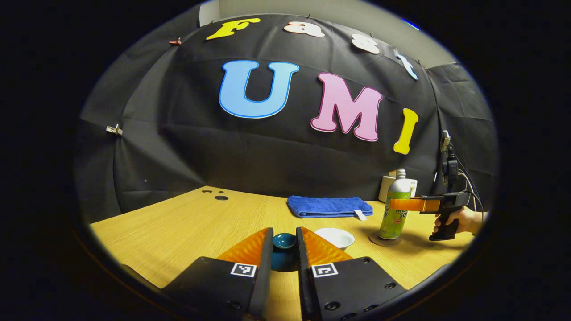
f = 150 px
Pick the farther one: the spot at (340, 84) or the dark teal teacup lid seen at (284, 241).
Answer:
The spot at (340, 84)
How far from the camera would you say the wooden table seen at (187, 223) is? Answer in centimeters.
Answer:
Approx. 24.5 centimeters
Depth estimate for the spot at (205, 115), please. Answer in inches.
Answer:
Approx. 19.3 inches
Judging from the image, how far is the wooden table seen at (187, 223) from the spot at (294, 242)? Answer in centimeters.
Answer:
Approx. 27.3 centimeters
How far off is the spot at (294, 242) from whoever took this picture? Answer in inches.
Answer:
Approx. 4.6 inches
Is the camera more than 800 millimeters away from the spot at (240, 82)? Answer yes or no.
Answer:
No
